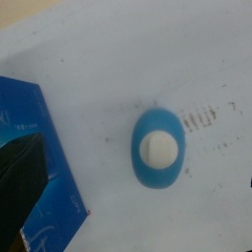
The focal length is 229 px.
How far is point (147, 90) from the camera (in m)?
0.379
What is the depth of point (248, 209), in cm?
37.6
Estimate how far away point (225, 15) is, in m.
0.357
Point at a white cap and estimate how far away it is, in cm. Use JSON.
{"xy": [158, 148], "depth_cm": 19.1}
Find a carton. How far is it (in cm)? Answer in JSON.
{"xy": [58, 188], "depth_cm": 34.0}
